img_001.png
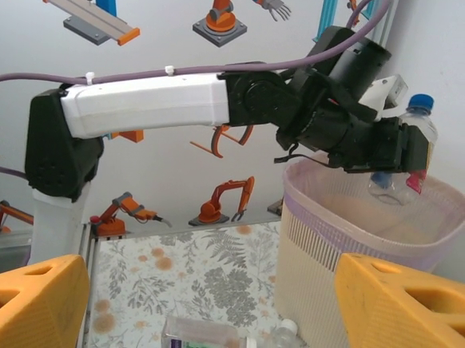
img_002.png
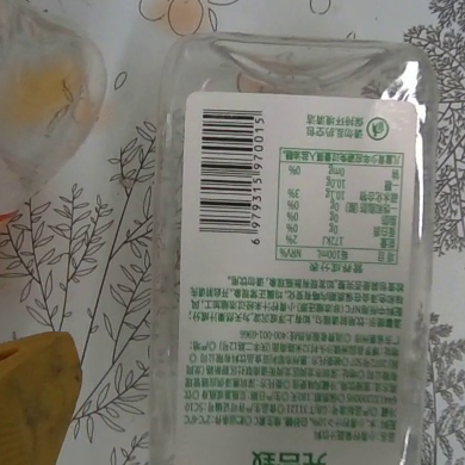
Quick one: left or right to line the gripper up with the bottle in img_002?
left
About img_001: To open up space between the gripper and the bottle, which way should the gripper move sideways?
left
